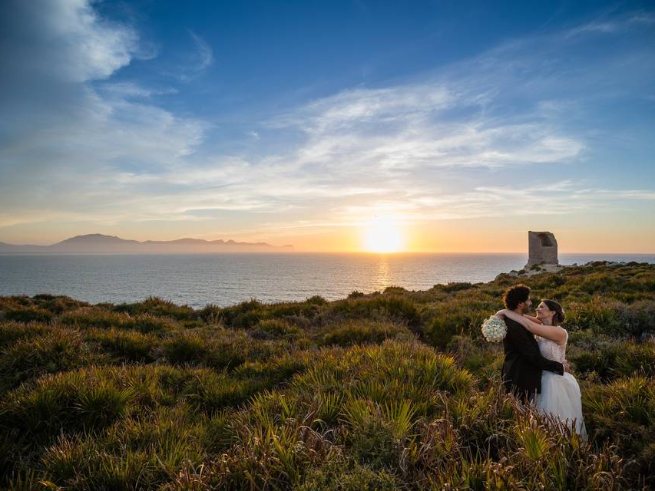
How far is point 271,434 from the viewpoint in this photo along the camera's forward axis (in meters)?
3.41

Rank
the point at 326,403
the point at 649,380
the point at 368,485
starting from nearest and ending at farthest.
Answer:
1. the point at 368,485
2. the point at 326,403
3. the point at 649,380

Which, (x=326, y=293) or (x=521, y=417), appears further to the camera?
(x=326, y=293)

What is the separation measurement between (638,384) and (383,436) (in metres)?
4.37

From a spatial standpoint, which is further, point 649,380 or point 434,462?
point 649,380

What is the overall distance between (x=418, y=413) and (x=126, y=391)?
421 cm

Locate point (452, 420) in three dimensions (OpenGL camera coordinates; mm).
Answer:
(1502, -2114, -3862)

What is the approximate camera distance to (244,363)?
7.28 meters

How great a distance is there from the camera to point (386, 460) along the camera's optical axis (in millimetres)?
3188

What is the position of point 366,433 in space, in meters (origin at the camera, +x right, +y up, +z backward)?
(0.42, -2.00, -3.45)

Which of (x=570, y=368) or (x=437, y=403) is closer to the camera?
(x=437, y=403)

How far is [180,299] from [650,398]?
47.2 meters

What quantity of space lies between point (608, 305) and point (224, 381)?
1186 centimetres

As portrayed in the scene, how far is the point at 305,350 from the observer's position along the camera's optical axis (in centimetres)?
832

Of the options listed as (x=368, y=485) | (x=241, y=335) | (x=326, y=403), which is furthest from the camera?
(x=241, y=335)

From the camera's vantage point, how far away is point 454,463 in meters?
2.98

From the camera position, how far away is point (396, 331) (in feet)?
33.2

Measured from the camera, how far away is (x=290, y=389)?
5.24 meters

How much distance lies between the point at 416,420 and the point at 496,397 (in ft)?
4.39

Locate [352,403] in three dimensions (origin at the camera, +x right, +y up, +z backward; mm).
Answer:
(325, -2003, -4120)

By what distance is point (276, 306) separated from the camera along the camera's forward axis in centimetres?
1538

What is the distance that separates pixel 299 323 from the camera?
13.3m

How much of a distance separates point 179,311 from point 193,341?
725 cm
